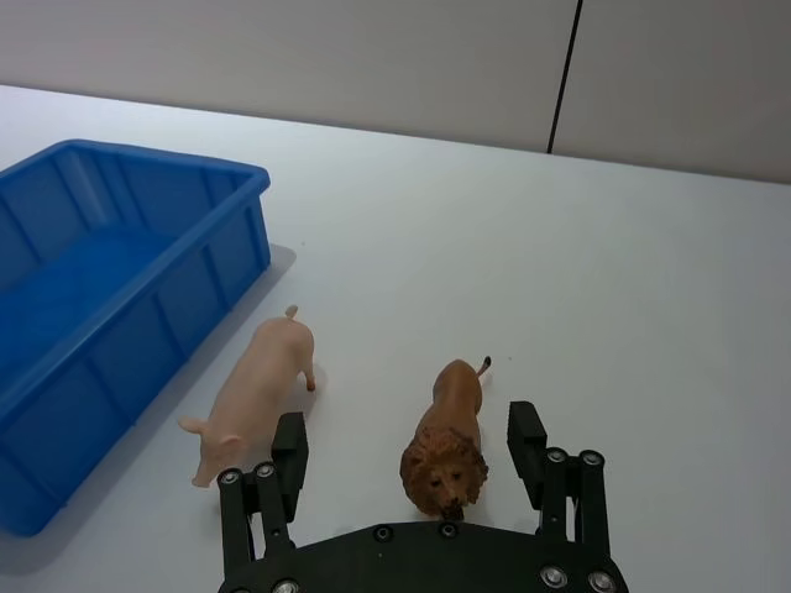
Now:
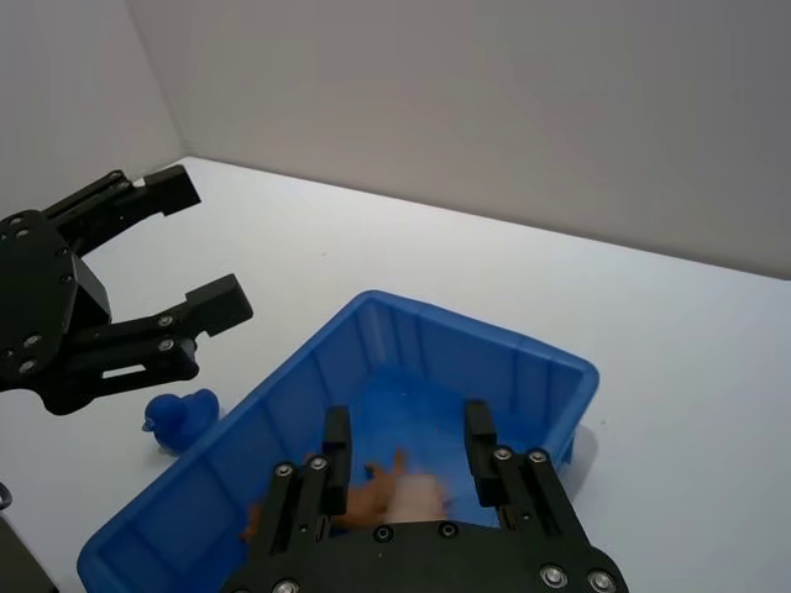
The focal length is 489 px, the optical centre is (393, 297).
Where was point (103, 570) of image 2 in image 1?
out of view
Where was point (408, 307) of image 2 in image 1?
[109, 151]
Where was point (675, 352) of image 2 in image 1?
[372, 189]
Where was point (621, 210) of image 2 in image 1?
[339, 91]
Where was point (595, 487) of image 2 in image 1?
[287, 282]
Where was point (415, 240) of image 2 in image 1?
[159, 134]
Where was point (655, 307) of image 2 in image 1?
[364, 162]
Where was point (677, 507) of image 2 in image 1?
[350, 283]
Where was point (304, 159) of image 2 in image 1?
[38, 69]
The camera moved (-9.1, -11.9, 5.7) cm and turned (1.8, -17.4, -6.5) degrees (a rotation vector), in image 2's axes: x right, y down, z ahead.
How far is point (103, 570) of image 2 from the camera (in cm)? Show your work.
Match in image 1: out of view, so can't triangulate
Depth by eye: about 22.7 cm
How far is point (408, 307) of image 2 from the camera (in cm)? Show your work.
Match in image 1: (109, 151)
Lens distortion: small
Corrected for the turn = (109, 151) rotated by (-1.8, 17.4, 6.5) degrees = (298, 163)
Disparity in y = 163 - 307 = -144 px
Pixels from centre = 163 - 297 = -134 px
Depth = (focal length * move down - pixels from centre * move ahead) / disparity = (489 * (-11.9) - (-134) * 5.7) / (-144) = (-5819.1 - (-763.8)) / (-144) = -5055.3 / (-144) = 35.1 cm
